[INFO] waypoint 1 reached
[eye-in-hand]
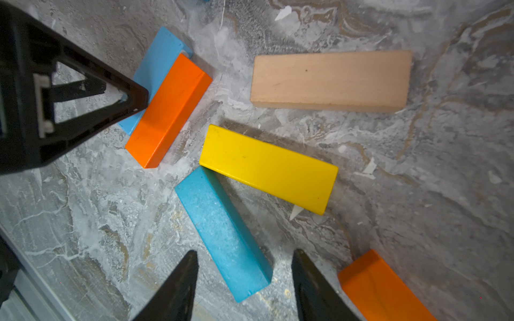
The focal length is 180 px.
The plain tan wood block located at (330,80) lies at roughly 11.0 centimeters from the camera.
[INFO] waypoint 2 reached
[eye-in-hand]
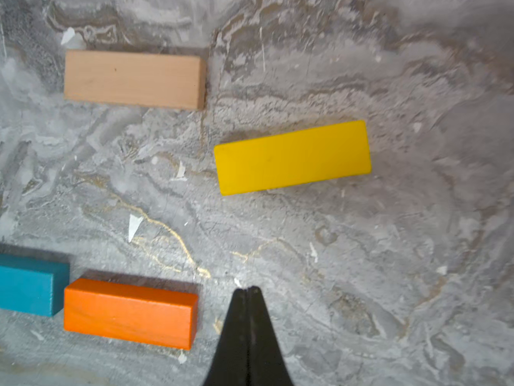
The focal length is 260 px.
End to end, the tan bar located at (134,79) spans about 9.3 centimeters.
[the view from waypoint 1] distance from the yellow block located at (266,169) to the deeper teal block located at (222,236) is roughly 5.5 centimeters
